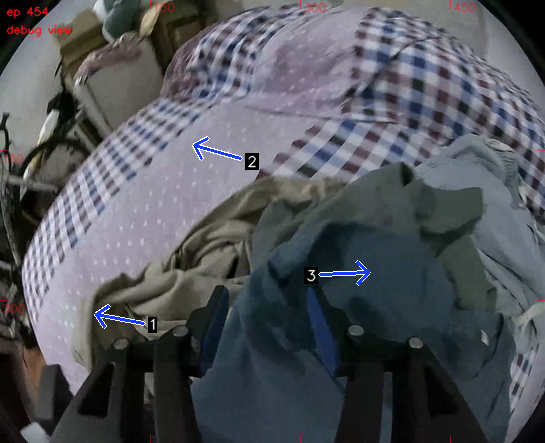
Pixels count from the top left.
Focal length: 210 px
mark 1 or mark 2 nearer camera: mark 1
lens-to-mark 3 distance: 13.8 centimeters
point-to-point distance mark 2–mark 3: 38.1 centimeters
